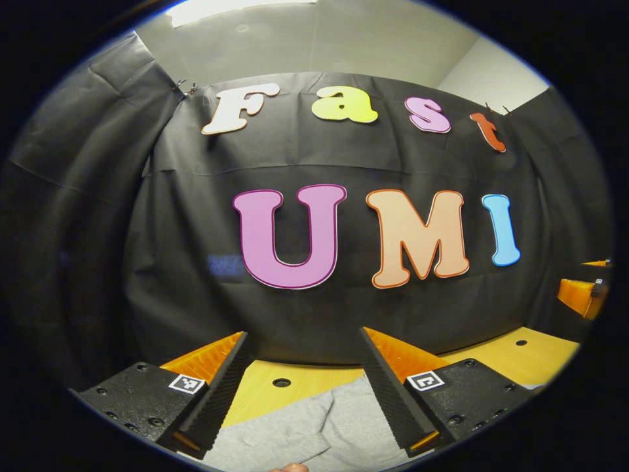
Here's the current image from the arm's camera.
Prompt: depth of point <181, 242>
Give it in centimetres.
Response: 55.0cm

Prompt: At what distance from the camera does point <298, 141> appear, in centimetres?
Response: 59.8cm

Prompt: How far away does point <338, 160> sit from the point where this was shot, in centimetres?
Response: 59.2cm

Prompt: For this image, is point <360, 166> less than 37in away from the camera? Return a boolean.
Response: true

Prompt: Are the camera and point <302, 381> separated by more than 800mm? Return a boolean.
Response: false

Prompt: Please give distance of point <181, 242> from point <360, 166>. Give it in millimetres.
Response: 603mm

